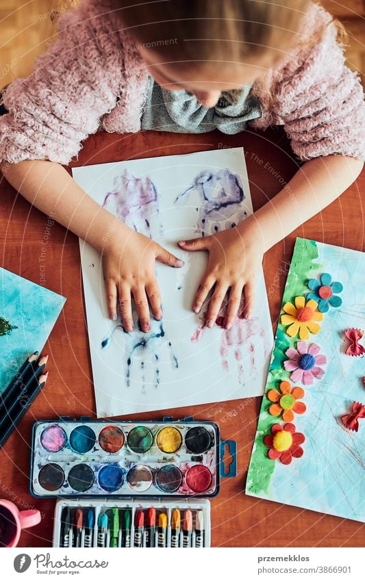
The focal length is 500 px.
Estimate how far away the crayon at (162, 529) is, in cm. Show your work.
Edge pixels: (163, 512), (161, 547)
True size ≈ 3.9 cm
Size in pixels = √((163 - 161)² + (547 - 512)²) = 35 px
Distance from the camera = focal length × true size / size in pixels = 500 × 3.9 / 35 = 55.7 cm
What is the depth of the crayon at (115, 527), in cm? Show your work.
Edge pixels: (115, 507), (113, 547)
True size ≈ 4.4 cm
Size in pixels = √((115 - 113)² + (547 - 507)²) = 40 px
Distance from the camera = focal length × true size / size in pixels = 500 × 4.4 / 40 = 55.0 cm
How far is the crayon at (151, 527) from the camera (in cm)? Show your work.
Edge pixels: (151, 507), (150, 547)
True size ≈ 4.4 cm
Size in pixels = √((151 - 150)² + (547 - 507)²) = 40 px
Distance from the camera = focal length × true size / size in pixels = 500 × 4.4 / 40 = 55.0 cm
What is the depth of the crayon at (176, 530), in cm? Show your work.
Edge pixels: (176, 508), (176, 547)
True size ≈ 4.3 cm
Size in pixels = 547 - 508 = 39 px
Distance from the camera = focal length × true size / size in pixels = 500 × 4.3 / 39 = 55.1 cm
